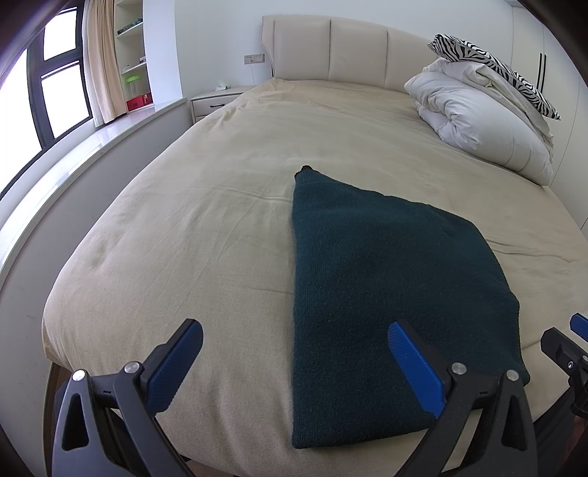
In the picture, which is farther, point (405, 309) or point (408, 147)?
point (408, 147)

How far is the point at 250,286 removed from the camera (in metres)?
0.199

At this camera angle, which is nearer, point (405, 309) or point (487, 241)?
point (405, 309)

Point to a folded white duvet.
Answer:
(481, 121)

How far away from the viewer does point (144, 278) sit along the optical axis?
197mm

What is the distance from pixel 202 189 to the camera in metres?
0.299

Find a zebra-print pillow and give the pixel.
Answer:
[493, 59]

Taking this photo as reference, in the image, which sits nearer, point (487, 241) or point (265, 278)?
point (265, 278)

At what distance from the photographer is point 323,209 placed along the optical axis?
256 millimetres

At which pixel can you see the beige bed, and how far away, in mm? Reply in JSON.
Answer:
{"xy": [206, 228], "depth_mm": 245}

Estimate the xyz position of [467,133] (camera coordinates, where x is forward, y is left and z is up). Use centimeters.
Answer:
(45.4, -52.4, 36.4)

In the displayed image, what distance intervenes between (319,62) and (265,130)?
1.445 metres

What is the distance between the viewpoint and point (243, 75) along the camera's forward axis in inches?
60.08

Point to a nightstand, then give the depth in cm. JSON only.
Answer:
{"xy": [217, 98], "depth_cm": 136.0}

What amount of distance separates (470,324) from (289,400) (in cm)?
17.6

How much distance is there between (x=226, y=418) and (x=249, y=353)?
56 millimetres

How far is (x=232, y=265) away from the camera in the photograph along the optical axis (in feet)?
0.699

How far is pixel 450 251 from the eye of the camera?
21.3 cm

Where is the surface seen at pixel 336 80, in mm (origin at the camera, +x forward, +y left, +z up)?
(1319, -321, 1329)

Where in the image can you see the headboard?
[341,48]

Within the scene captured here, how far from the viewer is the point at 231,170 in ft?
1.093

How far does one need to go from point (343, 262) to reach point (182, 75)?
6.863 ft

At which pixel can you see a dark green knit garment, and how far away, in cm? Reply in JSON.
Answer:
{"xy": [382, 293], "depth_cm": 18.1}
